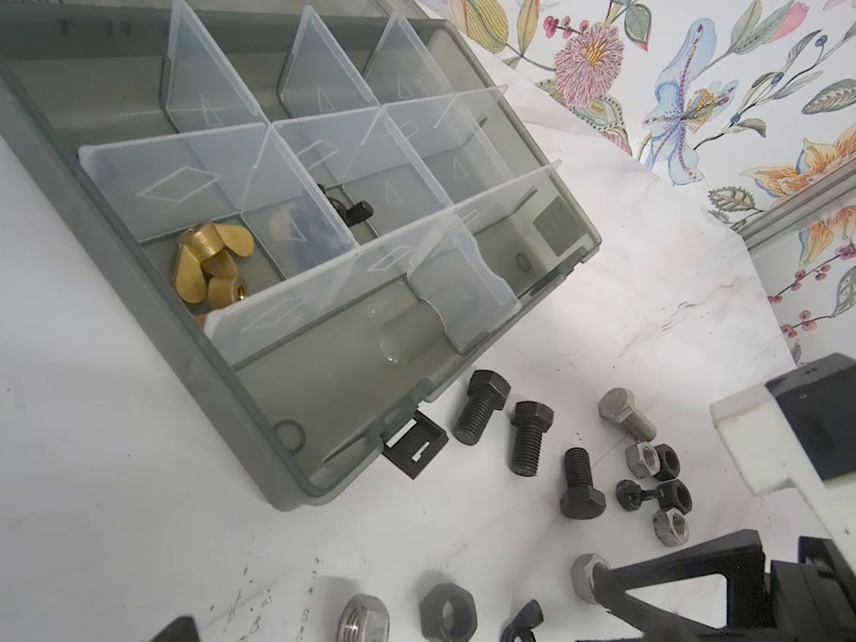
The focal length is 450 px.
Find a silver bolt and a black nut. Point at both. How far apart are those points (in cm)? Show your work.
Silver bolt: at (618, 411), depth ≈ 33.6 cm
Black nut: at (450, 619), depth ≈ 20.8 cm
Offset in the image plane ≈ 15.8 cm
Depth offset = 33.6 - 20.8 = 12.8 cm
Straight-line distance = sqrt(offset in the image plane^2 + depth offset^2) = sqrt(15.8^2 + 12.8^2) = 20.3 cm
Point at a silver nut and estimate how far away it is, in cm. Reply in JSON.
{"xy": [365, 619], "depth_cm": 17.3}
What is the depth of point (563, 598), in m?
0.26
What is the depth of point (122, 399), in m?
0.17
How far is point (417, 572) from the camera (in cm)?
21.6
